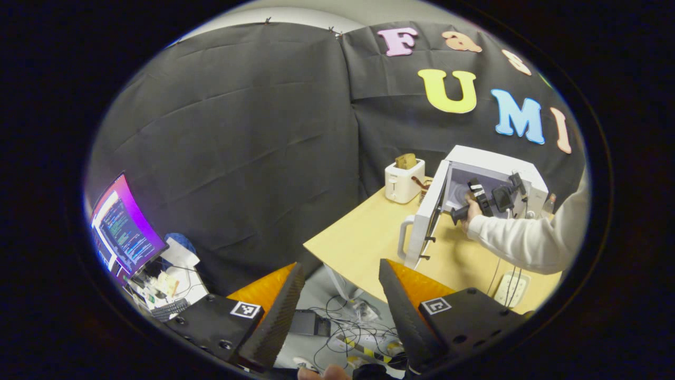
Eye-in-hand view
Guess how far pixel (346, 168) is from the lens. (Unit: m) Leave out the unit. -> 1.147
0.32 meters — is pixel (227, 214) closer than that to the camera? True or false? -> False.
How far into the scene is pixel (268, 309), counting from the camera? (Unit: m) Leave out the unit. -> 0.066
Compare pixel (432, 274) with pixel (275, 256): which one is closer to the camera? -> pixel (432, 274)
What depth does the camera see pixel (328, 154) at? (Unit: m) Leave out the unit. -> 1.028
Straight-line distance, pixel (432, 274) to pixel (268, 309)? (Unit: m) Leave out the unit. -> 0.508
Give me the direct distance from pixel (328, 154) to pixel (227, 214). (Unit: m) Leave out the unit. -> 0.706
